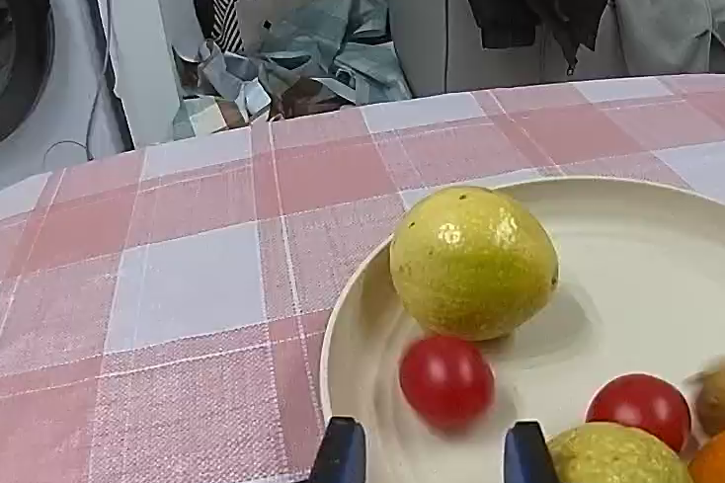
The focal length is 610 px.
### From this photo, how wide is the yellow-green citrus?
Something like 5.3 cm.

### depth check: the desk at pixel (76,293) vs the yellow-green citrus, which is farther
That would be the desk.

